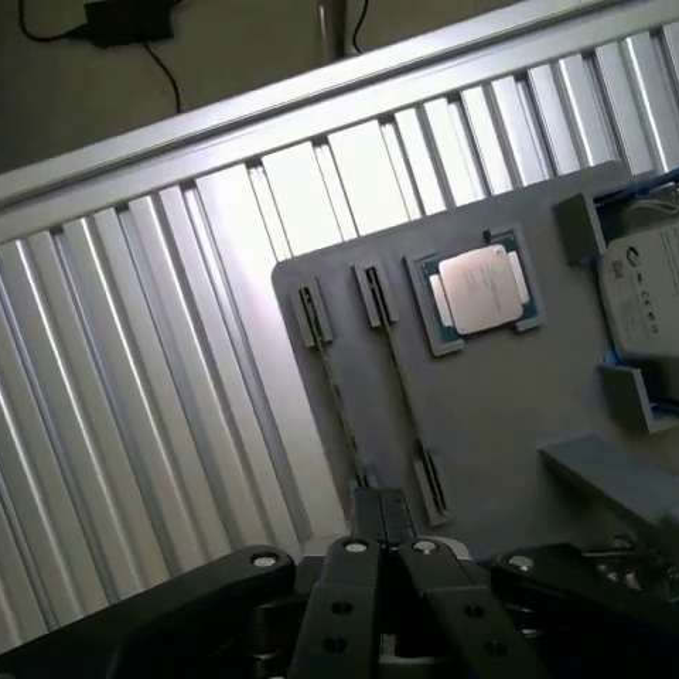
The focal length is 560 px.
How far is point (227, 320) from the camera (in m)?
0.32
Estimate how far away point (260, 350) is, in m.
0.32
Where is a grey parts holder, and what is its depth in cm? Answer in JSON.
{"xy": [504, 395], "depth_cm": 31.3}
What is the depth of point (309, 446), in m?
0.32
